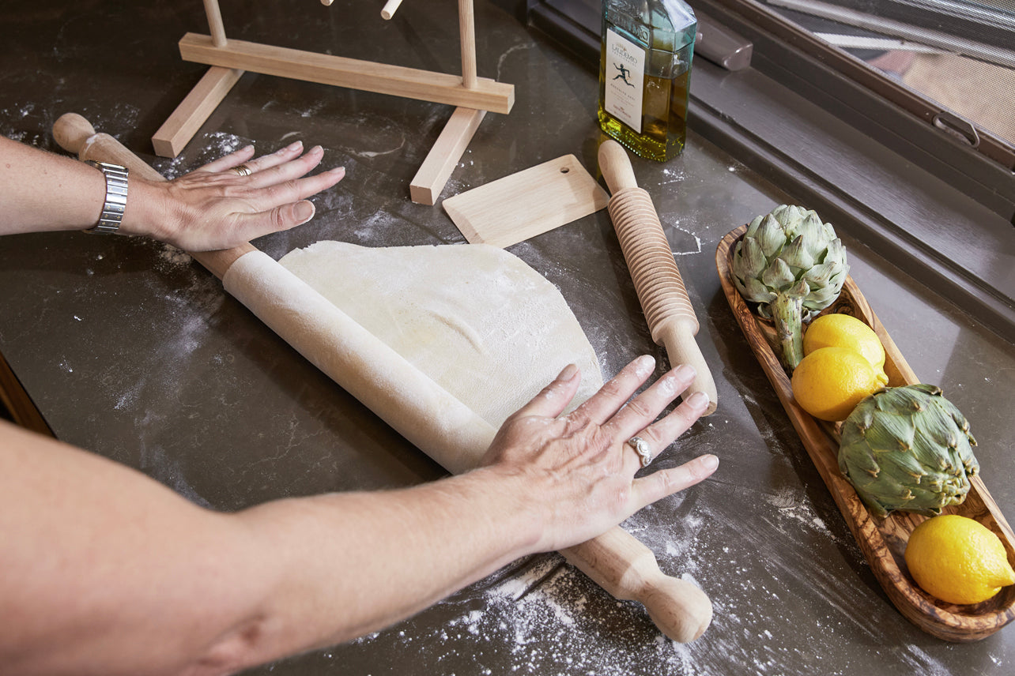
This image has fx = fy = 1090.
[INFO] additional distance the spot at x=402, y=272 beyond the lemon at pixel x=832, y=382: 18cm
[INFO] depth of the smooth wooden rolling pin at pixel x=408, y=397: 87cm
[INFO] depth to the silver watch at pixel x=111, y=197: 99cm
